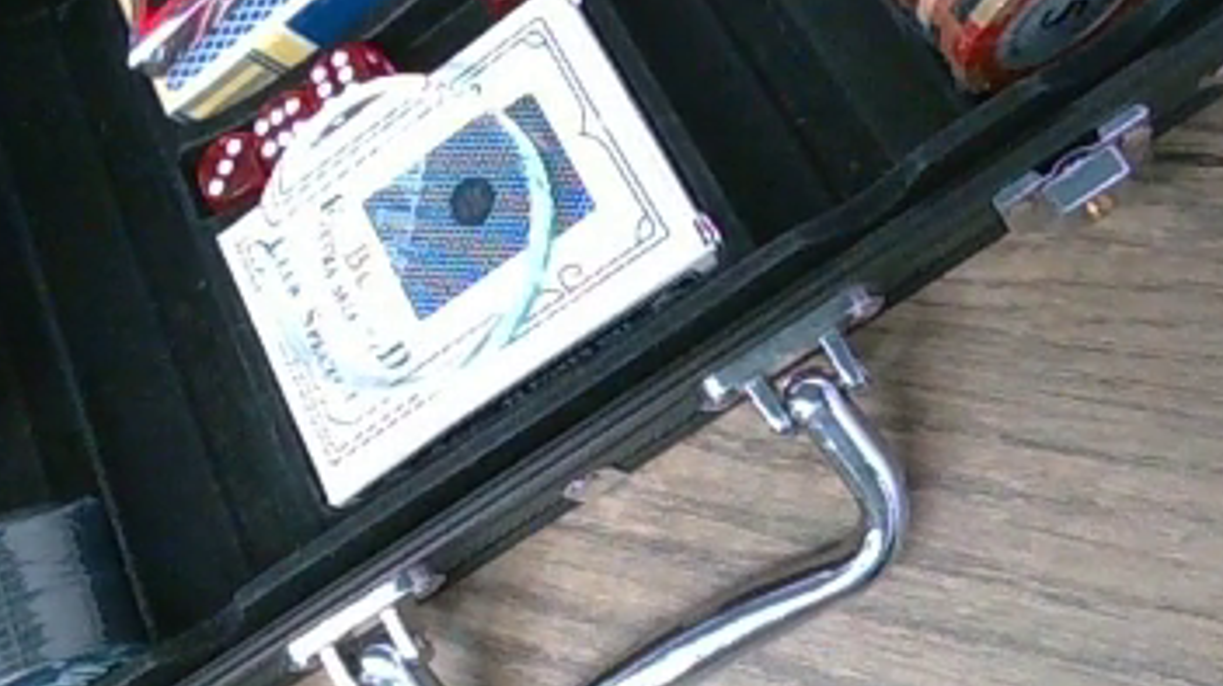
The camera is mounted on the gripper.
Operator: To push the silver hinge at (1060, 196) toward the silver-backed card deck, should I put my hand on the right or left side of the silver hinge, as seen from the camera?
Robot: right
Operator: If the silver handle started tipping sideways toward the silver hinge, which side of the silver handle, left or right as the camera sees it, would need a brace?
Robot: right
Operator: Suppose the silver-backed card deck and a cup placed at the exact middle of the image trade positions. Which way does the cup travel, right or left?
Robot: left
